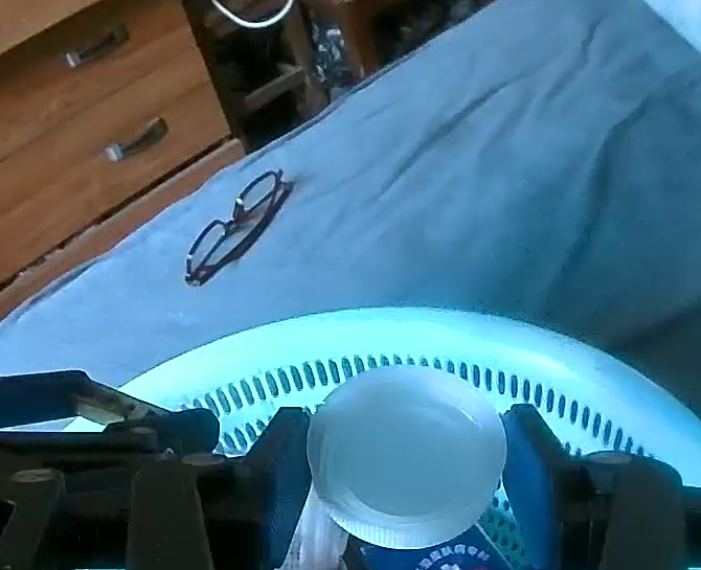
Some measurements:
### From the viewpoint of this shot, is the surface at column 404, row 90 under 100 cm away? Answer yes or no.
yes

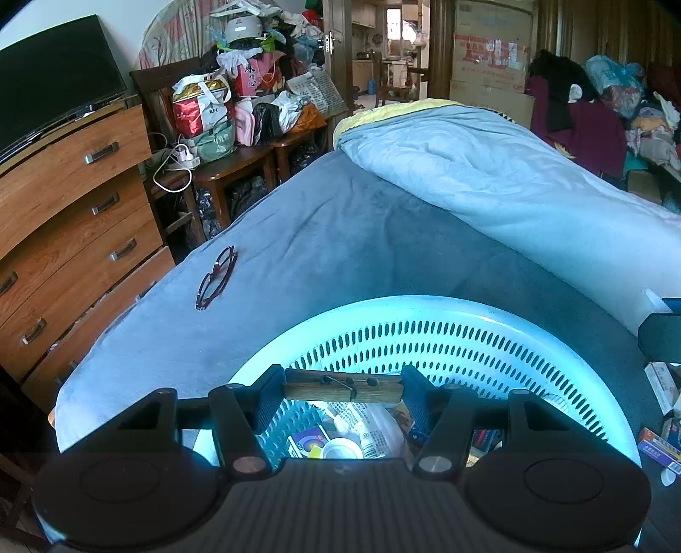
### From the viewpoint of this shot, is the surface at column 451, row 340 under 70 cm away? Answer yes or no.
yes

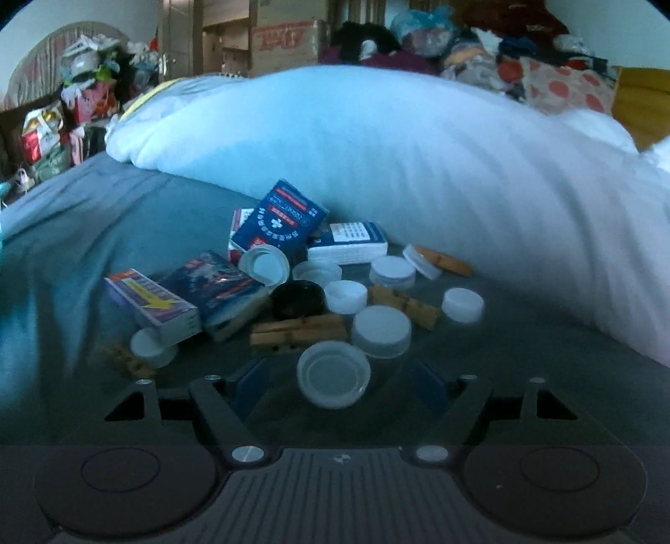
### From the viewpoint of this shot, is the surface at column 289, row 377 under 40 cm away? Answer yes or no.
yes

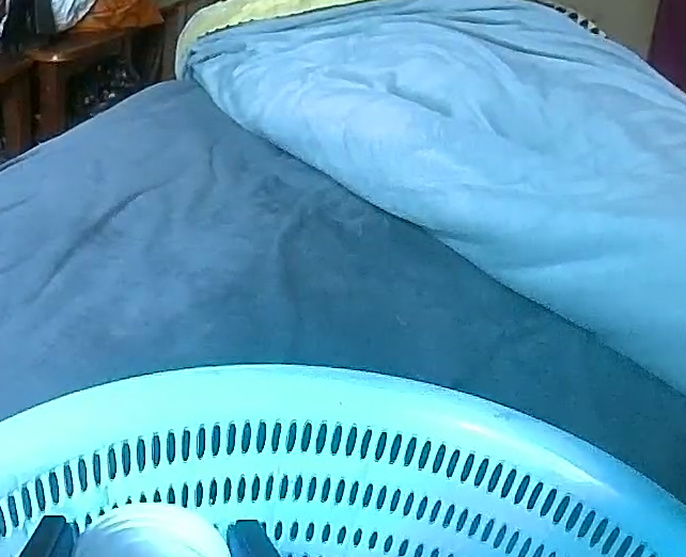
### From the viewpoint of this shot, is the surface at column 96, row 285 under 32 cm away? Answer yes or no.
no

